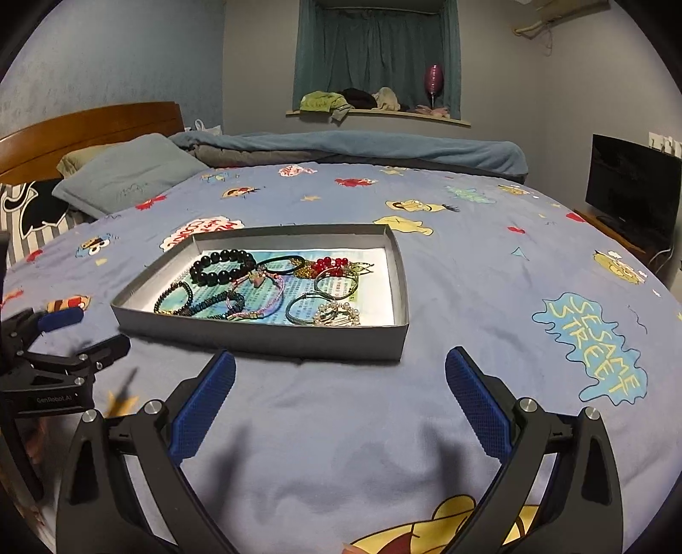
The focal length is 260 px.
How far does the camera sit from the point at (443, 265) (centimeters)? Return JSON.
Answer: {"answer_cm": 30.5}
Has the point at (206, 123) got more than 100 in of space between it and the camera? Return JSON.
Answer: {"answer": false}
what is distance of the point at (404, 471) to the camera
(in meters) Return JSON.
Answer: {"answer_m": 0.105}
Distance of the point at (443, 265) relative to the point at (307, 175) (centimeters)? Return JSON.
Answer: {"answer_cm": 68.2}
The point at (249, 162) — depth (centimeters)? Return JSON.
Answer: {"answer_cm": 109.8}
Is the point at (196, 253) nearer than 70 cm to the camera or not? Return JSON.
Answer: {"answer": true}
